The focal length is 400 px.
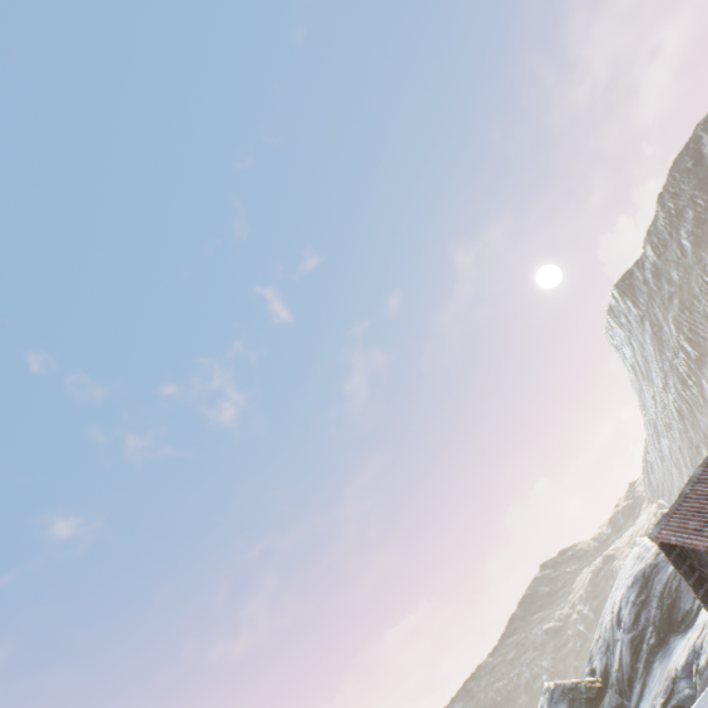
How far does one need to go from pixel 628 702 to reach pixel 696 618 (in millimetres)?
6481

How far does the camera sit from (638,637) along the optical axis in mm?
24252

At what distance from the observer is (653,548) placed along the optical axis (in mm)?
27903

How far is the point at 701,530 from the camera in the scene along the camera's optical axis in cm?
1206

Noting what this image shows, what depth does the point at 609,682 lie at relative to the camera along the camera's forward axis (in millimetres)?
25816

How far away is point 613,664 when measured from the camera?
25715 mm

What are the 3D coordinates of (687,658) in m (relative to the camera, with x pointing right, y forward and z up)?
(15.56, 19.21, -14.42)

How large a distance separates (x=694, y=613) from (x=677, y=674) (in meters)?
4.43

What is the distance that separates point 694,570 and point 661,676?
1306 cm

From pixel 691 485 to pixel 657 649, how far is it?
54.1ft

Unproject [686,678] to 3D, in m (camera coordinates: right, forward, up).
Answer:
(15.12, 18.71, -14.98)

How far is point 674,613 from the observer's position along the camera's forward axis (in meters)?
23.5

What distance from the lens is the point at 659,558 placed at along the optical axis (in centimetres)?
2658

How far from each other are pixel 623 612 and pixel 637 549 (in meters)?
4.97

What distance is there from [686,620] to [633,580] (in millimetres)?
4391

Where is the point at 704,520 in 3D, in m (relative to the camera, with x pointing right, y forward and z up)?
(10.34, 12.26, -5.01)

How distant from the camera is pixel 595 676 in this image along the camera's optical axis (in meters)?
28.7

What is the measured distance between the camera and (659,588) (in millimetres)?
24788
